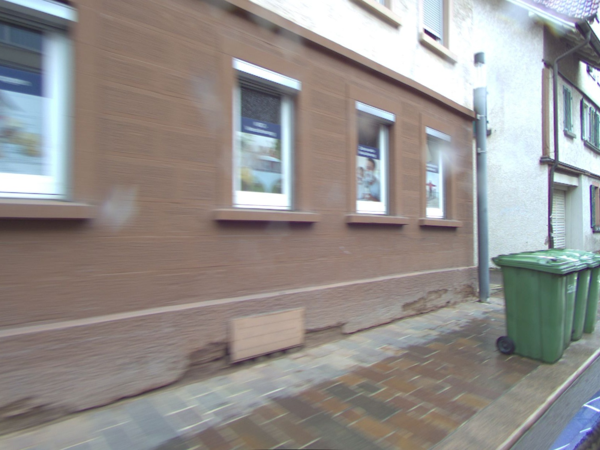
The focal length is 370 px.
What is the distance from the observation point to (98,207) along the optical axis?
2887 mm

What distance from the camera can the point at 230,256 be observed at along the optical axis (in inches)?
142

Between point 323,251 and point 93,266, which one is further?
point 323,251

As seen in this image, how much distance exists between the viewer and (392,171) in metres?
5.56

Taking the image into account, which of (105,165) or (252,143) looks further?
(252,143)

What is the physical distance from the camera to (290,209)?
4250 millimetres

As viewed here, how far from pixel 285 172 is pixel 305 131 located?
0.50 metres

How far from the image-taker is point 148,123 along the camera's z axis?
3.10 meters

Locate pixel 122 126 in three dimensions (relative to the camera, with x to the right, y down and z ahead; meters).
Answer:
(-1.43, -0.76, 2.98)

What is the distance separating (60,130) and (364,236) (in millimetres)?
3560

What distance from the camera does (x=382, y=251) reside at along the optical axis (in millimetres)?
5249

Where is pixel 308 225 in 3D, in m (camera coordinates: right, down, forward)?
(0.09, 0.01, 4.29)

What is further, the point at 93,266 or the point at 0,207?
the point at 93,266

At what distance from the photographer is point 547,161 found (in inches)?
403

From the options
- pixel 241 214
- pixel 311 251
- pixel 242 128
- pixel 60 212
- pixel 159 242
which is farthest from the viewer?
pixel 311 251

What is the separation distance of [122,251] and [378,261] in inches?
132

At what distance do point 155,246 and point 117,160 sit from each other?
0.73 meters

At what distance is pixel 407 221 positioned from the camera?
5.50 meters

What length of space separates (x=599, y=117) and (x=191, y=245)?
57.8 ft

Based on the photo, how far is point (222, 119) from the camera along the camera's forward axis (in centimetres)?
358

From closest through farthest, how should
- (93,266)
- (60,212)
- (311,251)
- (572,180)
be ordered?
(60,212), (93,266), (311,251), (572,180)

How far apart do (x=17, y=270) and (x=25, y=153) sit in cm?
84

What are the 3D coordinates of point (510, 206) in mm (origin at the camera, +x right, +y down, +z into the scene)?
(6171, -535, 10988)
